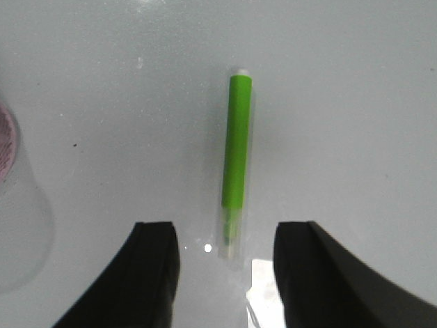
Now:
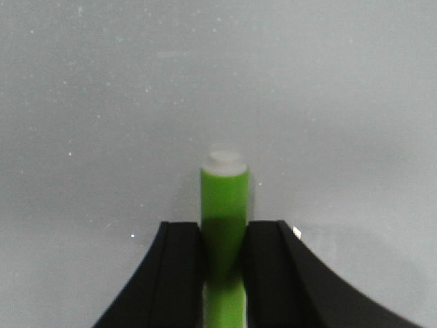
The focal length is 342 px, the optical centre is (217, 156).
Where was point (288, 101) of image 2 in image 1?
[267, 57]
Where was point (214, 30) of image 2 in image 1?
[235, 30]
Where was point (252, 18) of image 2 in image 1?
[250, 25]
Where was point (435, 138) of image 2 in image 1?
[333, 72]
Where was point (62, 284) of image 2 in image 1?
[163, 144]
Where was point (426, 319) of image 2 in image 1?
[346, 165]
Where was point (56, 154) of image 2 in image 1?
[167, 82]
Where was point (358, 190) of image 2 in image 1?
[301, 97]
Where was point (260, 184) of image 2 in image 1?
[256, 94]
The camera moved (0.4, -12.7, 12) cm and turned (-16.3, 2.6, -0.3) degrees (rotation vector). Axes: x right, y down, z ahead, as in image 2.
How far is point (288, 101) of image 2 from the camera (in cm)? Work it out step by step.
In image 1: (267, 57)
Lens distortion: small
Corrected for the turn = (267, 57) rotated by (16.3, -2.6, 0.3) degrees = (258, -60)
Disparity in y = -60 − 101 = -161 px
Pixels from centre = -60 − 156 = -216 px
Depth = (focal length × move down − pixels from centre × move ahead) ÷ disparity = (342 × (-12.7) − (-216) × 12) ÷ (-161) = (-4343.4 − (-2592)) ÷ (-161) = -1751.4 ÷ (-161) = 10.9 cm
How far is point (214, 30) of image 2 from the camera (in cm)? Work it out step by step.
In image 1: (235, 30)
Lens distortion: small
Corrected for the turn = (235, 30) rotated by (16.3, -2.6, 0.3) degrees = (222, -97)
Disparity in y = -97 − 30 = -127 px
Pixels from centre = -97 − 156 = -253 px
Depth = (focal length × move down − pixels from centre × move ahead) ÷ disparity = (342 × (-12.7) − (-253) × 12) ÷ (-127) = (-4343.4 − (-3036)) ÷ (-127) = -1307.4 ÷ (-127) = 10.3 cm
